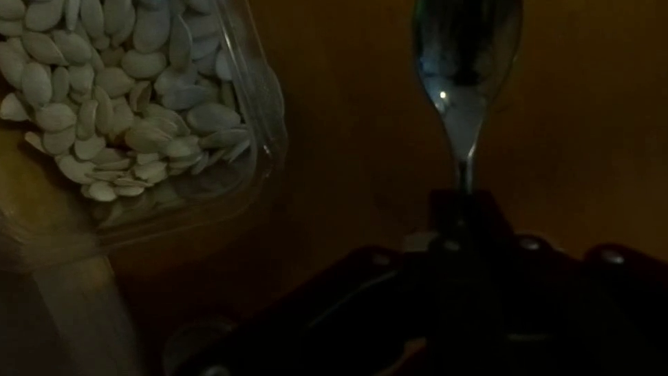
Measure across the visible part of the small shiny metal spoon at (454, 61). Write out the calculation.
True span ≈ 3.1 cm
Opposite edges: (414, 53), (508, 72)
Span in the image = √((508 - 414)² + (72 - 53)²) = 96 px
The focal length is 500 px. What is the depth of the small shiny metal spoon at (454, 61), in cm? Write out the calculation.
Distance from the camera = focal length × true span / span in the image = 500 × 3.1 / 96 = 16.1 cm
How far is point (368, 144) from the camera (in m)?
0.241
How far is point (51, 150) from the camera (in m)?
0.221
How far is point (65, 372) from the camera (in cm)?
22.5
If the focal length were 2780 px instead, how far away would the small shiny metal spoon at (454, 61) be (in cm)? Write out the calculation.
Distance from the camera = focal length × true span / span in the image = 2780 × 3.1 / 96 = 89.8 cm
